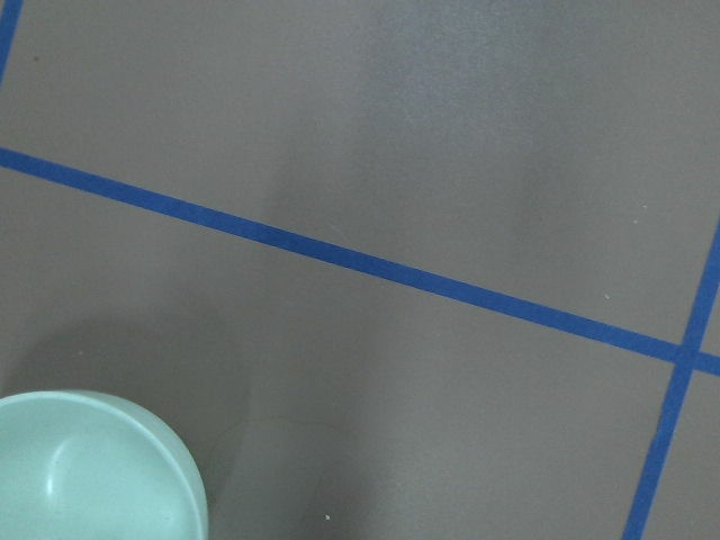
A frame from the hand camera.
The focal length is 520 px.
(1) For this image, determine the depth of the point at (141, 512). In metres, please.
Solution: 0.280
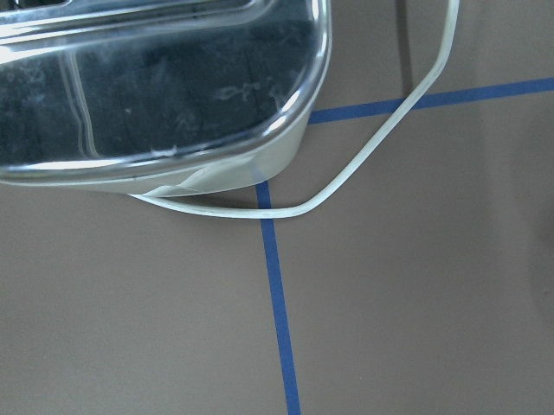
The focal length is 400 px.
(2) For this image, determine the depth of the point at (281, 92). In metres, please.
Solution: 0.133
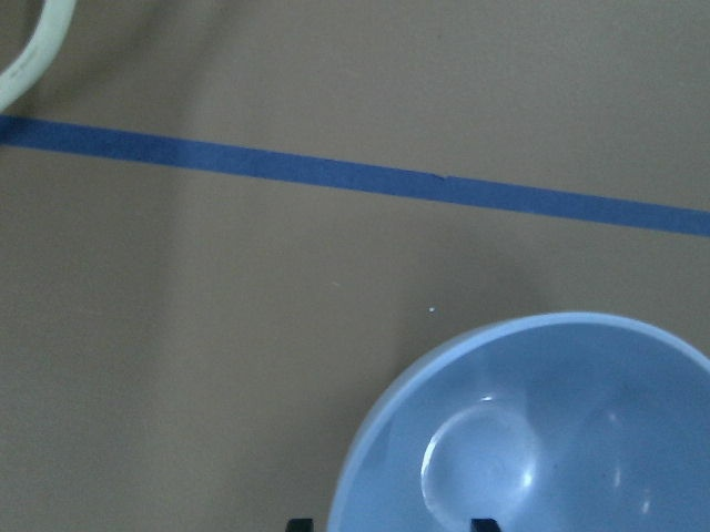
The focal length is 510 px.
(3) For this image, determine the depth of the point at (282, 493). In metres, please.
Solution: 0.188
